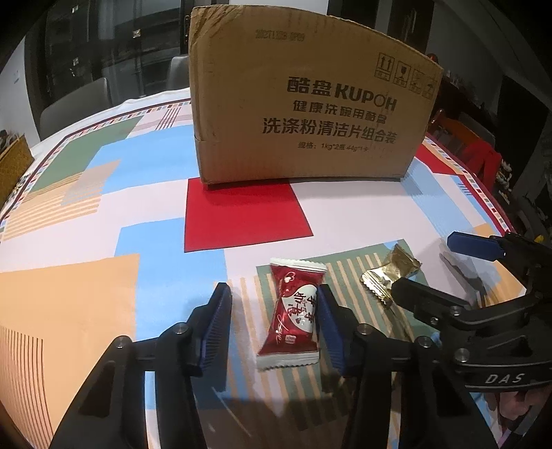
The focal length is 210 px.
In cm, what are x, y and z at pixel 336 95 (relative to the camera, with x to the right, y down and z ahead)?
(4.8, -10.6, 13.2)

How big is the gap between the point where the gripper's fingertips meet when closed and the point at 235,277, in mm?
25

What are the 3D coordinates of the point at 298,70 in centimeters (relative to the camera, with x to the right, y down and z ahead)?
(1.7, -11.3, 11.3)

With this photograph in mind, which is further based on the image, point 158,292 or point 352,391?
point 158,292

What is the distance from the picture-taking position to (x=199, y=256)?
13.8 cm

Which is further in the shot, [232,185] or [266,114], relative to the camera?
[232,185]

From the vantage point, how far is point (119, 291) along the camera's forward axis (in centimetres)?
11.4

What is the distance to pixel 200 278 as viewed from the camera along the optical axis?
0.421 feet

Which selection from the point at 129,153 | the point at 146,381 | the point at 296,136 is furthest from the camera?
the point at 129,153

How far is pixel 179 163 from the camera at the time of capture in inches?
8.13

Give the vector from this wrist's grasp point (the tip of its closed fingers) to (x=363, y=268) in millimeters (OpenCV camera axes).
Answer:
(65, -11, 13)

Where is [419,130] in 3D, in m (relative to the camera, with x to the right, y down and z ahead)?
(0.152, -0.109, 0.164)

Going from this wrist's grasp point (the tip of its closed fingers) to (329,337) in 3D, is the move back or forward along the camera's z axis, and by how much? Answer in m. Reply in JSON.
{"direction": "back", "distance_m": 0.045}

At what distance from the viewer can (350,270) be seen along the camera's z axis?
0.466 feet

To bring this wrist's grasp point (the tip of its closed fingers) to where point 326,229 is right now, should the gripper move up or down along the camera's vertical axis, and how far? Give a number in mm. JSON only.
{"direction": "up", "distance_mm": 39}

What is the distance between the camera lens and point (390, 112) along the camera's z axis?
14.6cm

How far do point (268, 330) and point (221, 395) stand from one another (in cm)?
4.6

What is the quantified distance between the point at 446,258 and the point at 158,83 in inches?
130.91

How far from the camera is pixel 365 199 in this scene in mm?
193

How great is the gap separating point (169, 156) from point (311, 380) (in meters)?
0.25

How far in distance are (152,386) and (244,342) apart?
0.205ft

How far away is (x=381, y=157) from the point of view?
7.35 inches

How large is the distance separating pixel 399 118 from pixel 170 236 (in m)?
0.22

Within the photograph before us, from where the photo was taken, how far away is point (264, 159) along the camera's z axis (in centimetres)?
16.7

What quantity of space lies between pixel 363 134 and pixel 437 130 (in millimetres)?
858

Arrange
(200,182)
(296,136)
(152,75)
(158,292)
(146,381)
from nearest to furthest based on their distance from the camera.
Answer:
1. (146,381)
2. (158,292)
3. (296,136)
4. (200,182)
5. (152,75)
